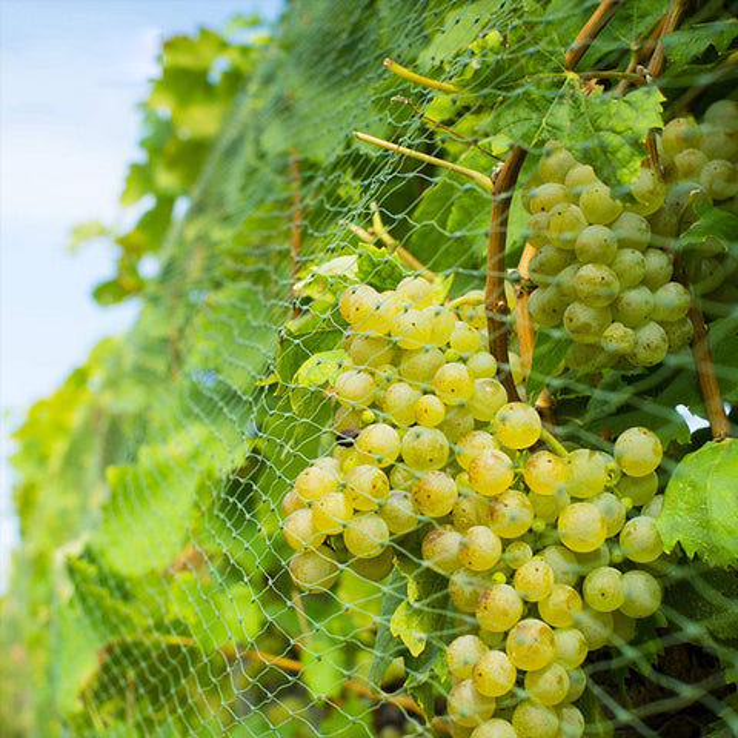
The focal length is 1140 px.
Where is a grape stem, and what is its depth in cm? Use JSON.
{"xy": [497, 265], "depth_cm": 34.5}
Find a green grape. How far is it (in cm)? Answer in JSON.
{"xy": [314, 569], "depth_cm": 33.4}
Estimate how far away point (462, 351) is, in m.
0.336
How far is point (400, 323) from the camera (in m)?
0.335
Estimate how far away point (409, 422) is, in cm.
33.0
